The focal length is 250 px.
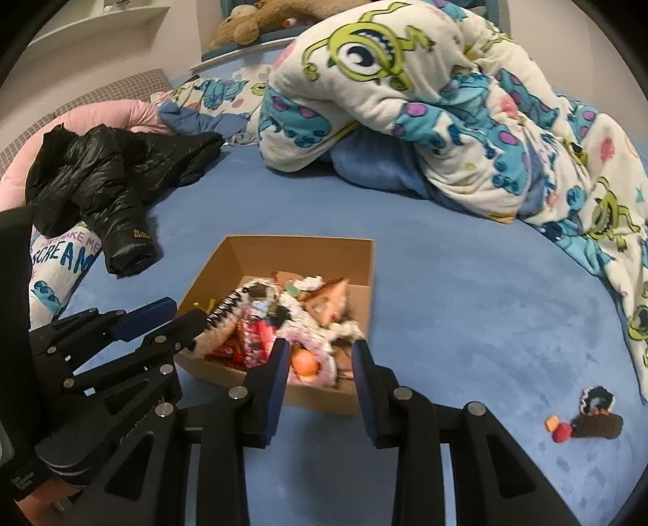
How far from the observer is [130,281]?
1.289ft

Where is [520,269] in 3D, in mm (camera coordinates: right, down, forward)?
(342, -17, 320)

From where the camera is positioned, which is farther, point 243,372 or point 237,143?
point 237,143

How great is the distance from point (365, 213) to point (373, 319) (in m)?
0.245

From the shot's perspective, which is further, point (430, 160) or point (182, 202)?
point (182, 202)

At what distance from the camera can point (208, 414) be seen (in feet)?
0.211

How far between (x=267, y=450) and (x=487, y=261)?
0.411 meters

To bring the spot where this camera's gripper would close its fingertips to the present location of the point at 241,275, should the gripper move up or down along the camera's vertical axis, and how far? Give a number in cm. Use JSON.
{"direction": "up", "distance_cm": 4.3}

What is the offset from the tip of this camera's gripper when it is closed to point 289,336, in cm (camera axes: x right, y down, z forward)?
(-2.9, 1.7, 9.9)

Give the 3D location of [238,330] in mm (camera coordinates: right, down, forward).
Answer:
(-89, 57, 260)

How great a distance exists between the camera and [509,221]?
16.00 inches

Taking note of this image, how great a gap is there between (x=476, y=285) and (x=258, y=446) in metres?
0.352

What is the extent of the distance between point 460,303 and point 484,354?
0.081 meters

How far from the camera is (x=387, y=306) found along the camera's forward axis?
309mm

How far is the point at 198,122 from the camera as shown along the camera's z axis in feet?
2.927

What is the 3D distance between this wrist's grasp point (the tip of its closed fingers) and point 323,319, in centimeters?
9.9

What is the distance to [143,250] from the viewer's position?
387mm

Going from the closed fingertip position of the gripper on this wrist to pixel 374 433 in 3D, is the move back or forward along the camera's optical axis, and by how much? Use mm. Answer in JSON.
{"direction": "back", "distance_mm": 63}

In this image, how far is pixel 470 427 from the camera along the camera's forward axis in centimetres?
5.6

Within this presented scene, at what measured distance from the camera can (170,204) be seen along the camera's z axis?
602 mm

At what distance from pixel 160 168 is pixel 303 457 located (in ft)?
2.781

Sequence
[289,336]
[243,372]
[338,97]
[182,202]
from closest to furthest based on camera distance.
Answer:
[243,372]
[289,336]
[338,97]
[182,202]

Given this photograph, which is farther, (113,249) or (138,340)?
(113,249)

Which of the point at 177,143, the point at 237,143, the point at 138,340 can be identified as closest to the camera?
the point at 138,340

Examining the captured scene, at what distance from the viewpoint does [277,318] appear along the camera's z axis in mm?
252

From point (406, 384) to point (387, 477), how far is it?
0.101 metres

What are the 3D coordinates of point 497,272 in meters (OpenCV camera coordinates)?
(0.283, -0.011, 0.323)
